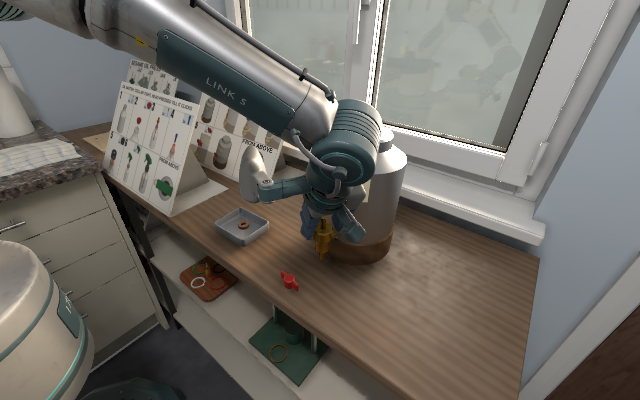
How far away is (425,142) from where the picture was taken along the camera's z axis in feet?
2.60

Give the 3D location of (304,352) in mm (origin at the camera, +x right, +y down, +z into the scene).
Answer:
(-45, 439, 817)

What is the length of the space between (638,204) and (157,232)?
59.46 inches

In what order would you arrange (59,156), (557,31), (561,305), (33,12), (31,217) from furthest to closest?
(59,156), (31,217), (561,305), (557,31), (33,12)

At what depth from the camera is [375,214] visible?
1.833 ft

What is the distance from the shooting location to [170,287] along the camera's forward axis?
1.46 m

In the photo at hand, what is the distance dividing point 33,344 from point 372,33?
3.172 ft

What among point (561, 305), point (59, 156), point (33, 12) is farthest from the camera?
point (59, 156)

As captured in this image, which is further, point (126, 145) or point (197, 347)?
point (197, 347)

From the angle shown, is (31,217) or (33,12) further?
(31,217)

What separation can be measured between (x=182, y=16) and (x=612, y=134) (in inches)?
27.59

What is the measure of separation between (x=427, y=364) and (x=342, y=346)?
13.6 centimetres

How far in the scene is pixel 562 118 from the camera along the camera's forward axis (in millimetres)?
611

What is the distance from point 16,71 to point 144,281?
947 mm

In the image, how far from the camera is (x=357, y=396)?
74.1cm

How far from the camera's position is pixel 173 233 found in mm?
1261

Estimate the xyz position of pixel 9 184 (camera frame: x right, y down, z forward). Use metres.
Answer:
(-0.827, -0.041, 0.757)

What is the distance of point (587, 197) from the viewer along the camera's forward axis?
57.4 cm

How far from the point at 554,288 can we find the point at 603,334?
0.432ft

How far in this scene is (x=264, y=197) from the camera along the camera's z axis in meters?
0.35

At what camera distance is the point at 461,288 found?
581mm

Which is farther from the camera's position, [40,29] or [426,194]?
[40,29]

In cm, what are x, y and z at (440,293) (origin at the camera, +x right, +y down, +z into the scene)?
(24.1, 18.7, 56.9)
